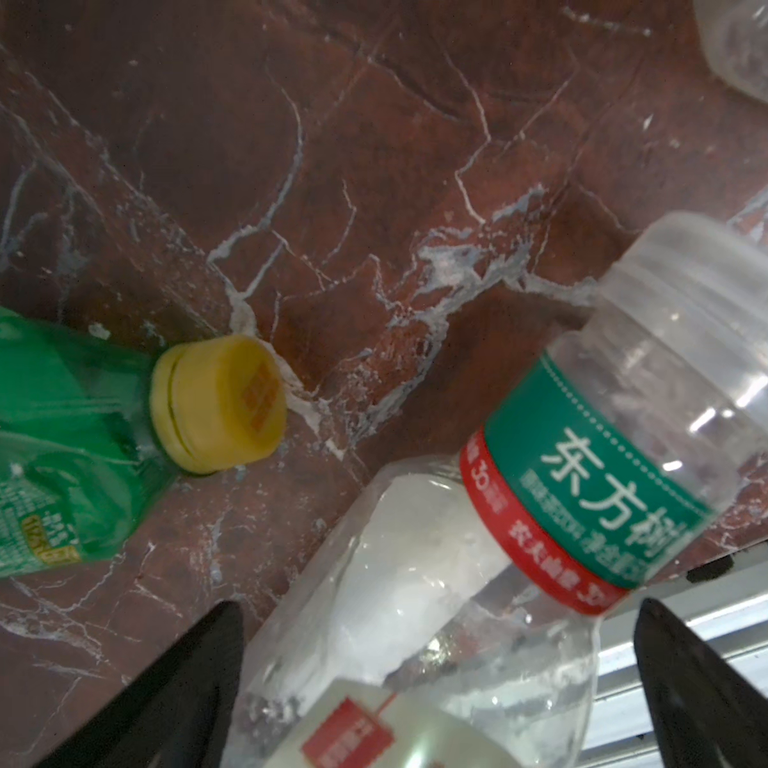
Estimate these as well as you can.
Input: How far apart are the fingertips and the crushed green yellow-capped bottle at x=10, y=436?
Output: It measures 98 millimetres.
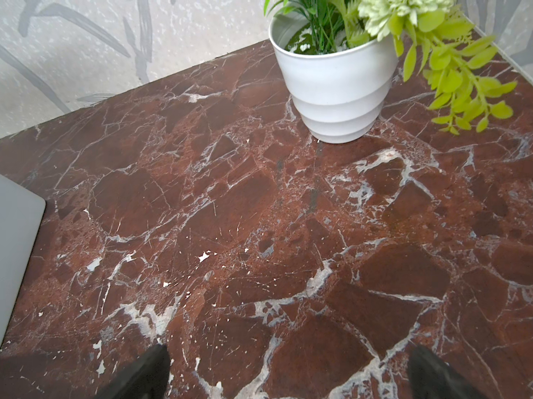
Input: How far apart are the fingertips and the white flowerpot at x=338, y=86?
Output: It measures 211 millimetres.
